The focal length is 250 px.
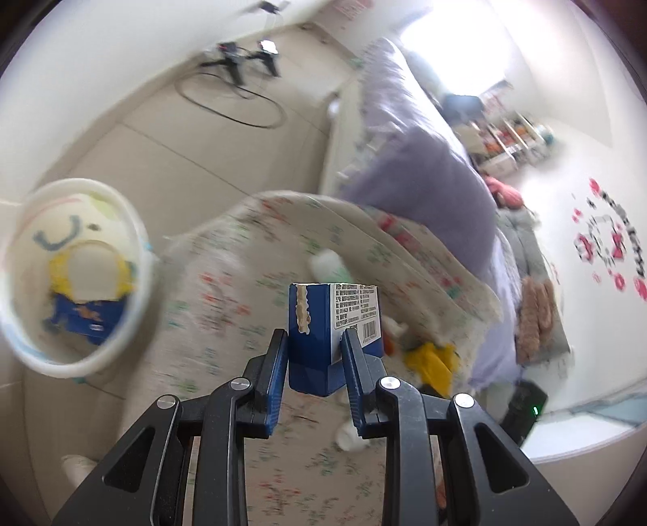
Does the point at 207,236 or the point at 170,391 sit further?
the point at 207,236

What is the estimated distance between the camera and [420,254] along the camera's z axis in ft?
0.975

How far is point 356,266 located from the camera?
0.316m

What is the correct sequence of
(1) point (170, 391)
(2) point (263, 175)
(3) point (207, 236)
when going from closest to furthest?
1. (1) point (170, 391)
2. (3) point (207, 236)
3. (2) point (263, 175)

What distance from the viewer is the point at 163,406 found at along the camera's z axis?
60mm

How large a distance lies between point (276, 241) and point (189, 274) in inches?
4.19

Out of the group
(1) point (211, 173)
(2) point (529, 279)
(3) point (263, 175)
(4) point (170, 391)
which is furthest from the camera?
(2) point (529, 279)

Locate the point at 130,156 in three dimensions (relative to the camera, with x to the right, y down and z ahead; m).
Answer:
(-0.463, -0.289, 0.438)

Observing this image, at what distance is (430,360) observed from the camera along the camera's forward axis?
0.352 metres

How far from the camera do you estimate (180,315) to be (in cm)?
18.6

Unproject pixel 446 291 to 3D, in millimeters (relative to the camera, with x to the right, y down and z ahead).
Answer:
(186, 26, 320)

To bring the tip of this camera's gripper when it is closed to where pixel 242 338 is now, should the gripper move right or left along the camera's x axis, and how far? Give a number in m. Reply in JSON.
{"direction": "left", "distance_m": 0.069}

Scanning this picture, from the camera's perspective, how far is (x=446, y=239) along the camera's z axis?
0.955ft

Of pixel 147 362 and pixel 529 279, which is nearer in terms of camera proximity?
pixel 147 362

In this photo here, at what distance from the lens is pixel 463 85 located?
198.2cm

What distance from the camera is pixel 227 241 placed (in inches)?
9.22

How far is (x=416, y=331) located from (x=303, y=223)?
0.785 feet

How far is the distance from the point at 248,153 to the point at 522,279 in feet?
6.033

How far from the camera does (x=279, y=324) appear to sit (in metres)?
0.250

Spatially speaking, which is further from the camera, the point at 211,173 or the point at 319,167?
the point at 319,167

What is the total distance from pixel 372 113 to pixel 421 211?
1.363 ft

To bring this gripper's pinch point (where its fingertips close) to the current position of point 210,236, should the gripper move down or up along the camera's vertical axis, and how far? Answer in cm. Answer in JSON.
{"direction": "up", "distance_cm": 7.1}

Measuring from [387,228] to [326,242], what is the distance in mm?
78

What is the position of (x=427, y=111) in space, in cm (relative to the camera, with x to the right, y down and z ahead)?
(31.3, -45.6, 54.2)

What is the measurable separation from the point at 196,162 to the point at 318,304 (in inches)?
25.24

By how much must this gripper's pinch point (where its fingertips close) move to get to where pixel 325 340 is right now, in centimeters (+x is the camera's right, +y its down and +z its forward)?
(0.4, -0.3, -1.8)

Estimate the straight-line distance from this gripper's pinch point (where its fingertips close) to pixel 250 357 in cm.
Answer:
11.6
